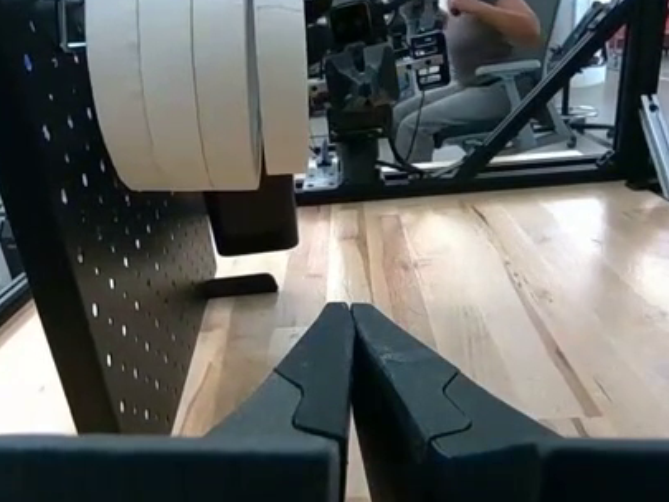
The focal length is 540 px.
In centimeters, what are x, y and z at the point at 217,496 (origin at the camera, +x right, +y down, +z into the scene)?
(-0.8, 1.7, 3.6)

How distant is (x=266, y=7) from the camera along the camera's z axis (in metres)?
0.205

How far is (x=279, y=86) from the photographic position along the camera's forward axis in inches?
8.37

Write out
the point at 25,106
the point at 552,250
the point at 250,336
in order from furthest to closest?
the point at 552,250
the point at 250,336
the point at 25,106

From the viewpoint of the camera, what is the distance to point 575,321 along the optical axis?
43.4 centimetres

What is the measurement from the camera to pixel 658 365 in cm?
37.5

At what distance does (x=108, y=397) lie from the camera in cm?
23.4

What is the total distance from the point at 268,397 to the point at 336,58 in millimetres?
521

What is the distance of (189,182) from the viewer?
8.97 inches

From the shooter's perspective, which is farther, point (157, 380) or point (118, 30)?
point (157, 380)

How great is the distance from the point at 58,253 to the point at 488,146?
644mm

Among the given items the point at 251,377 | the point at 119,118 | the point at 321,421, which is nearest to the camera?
the point at 321,421

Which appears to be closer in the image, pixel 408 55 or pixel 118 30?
pixel 118 30

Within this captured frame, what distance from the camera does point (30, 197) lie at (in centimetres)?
19.2

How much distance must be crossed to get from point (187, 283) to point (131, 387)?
0.531 feet

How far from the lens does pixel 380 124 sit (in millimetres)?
700

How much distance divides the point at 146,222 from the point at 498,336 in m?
0.276

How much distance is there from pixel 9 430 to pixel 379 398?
38.3cm

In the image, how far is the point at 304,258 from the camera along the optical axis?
0.590 meters

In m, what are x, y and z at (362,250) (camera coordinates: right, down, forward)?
(0.030, -0.001, 0.596)

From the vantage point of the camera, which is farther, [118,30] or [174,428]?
[174,428]

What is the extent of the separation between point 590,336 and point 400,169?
40.8cm

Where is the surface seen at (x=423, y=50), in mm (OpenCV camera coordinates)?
(93, -210, 560)
